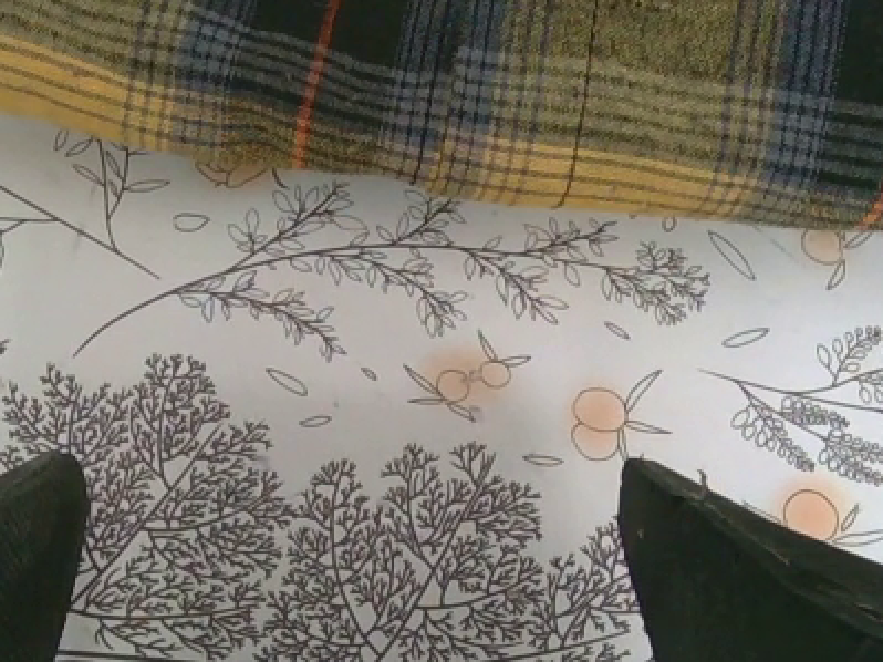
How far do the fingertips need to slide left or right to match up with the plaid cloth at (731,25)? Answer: Right 7.1 centimetres
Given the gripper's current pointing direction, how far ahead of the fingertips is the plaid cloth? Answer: About 7.2 centimetres
